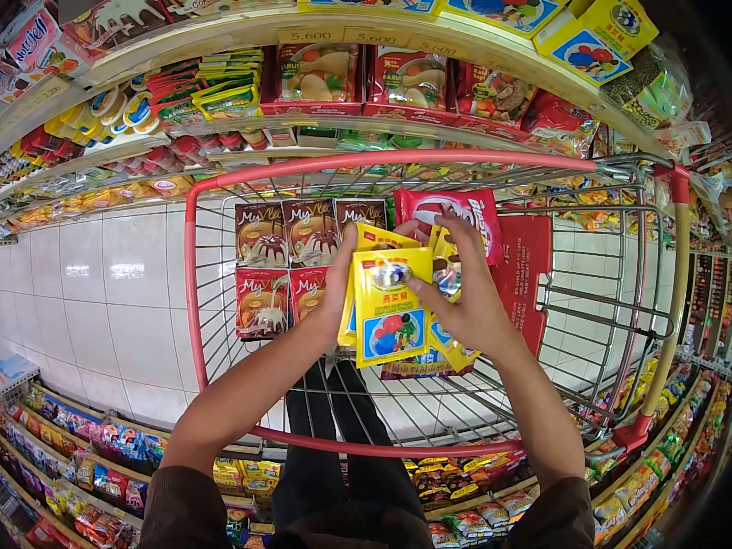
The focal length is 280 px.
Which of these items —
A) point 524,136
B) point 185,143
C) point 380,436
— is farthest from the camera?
point 380,436

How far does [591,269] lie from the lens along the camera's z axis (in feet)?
4.531

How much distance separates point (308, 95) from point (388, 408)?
1.260m

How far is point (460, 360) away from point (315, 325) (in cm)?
30.7

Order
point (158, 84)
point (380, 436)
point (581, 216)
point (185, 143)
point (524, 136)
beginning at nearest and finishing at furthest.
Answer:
point (158, 84) < point (524, 136) < point (185, 143) < point (380, 436) < point (581, 216)

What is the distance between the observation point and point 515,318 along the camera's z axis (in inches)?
17.45

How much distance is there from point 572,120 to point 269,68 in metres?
0.465

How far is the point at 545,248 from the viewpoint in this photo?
15.26 inches

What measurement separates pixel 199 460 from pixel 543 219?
0.575m

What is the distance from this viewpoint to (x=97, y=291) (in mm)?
935

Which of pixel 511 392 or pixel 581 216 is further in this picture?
pixel 581 216

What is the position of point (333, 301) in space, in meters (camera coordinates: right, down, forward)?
(-0.036, 0.029, 0.307)

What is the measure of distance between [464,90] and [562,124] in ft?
0.565

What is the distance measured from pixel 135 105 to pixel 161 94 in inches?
2.17

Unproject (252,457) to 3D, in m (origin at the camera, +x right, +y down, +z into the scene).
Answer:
(-0.469, 0.798, 0.954)

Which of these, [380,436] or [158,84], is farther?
[380,436]

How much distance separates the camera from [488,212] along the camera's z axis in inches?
19.04

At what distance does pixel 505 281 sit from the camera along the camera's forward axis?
0.467 metres

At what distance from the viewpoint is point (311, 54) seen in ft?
0.975

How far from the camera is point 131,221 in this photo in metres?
0.894

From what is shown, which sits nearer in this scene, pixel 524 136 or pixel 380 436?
pixel 524 136

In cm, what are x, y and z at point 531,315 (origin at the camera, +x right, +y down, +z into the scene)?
(28.2, 6.9, 41.6)

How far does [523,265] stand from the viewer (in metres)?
0.429
